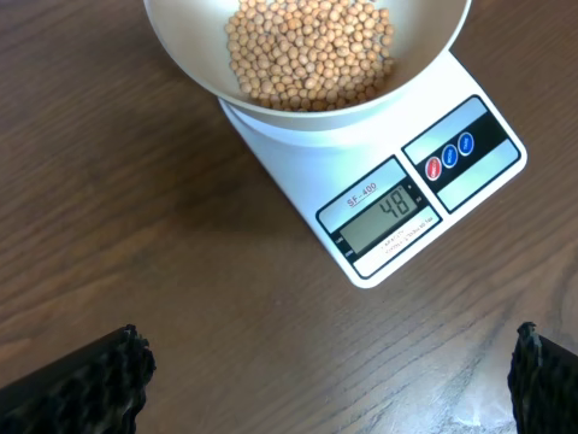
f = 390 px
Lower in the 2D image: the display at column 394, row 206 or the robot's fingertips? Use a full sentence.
The robot's fingertips are lower in the 2D image.
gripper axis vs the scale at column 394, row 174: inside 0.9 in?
No
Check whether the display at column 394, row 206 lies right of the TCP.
Yes
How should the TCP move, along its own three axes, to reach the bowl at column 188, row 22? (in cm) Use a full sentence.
In the tool frame, the offset from the fingertips to the bowl at column 188, row 22 is 8.4 cm to the left, 7.5 cm up and 18.0 cm forward.
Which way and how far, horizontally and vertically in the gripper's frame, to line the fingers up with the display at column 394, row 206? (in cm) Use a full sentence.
The sideways and vertical offset from the gripper's axis to the display at column 394, row 206 is 4.0 cm to the right and 3.5 cm down.
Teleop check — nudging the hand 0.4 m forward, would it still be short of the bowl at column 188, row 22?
No
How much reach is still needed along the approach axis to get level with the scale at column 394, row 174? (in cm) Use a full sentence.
The approach-axis offset between the TCP and the scale at column 394, row 174 is 17.6 cm.
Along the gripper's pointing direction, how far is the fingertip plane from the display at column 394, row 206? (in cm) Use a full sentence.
The gripper's remaining advance to be level with the display at column 394, row 206 is 16.5 cm.
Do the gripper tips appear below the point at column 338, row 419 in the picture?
No.
